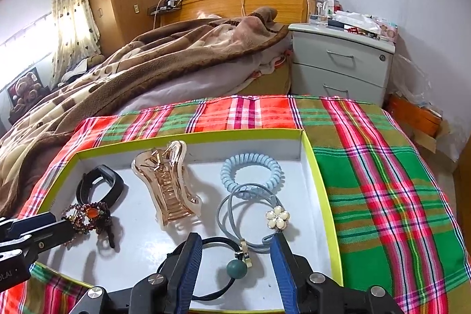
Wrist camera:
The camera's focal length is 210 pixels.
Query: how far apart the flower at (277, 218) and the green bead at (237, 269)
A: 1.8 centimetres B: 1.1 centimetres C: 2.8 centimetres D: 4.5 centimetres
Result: D
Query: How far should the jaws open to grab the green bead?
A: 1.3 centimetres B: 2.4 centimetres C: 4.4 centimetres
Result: A
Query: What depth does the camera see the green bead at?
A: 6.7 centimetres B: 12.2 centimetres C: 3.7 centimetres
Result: B
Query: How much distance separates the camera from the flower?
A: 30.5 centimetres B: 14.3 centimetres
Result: B
